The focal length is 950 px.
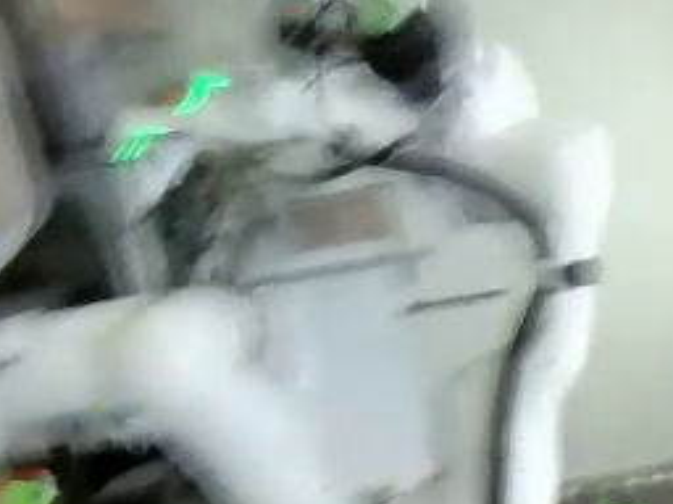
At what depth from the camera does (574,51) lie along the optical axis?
2814mm

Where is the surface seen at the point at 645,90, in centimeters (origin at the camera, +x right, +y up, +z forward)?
(96.0, 50.2, 282.9)

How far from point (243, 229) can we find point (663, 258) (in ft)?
4.794

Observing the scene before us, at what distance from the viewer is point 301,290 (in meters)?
2.060

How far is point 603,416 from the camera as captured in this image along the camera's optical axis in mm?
3170

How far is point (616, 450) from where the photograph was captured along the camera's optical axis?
3.206 metres

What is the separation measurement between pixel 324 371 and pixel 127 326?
4.052 feet

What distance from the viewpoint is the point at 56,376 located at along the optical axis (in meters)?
0.915

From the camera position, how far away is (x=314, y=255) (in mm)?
2112

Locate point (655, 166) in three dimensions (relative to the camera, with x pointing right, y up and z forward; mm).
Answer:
(1010, 272, 2892)

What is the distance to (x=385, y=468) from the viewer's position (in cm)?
219.6

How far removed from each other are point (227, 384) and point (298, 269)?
3.868 feet

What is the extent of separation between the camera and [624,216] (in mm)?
2952

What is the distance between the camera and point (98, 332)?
918 millimetres

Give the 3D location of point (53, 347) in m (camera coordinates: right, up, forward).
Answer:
(-0.281, -0.095, 0.919)
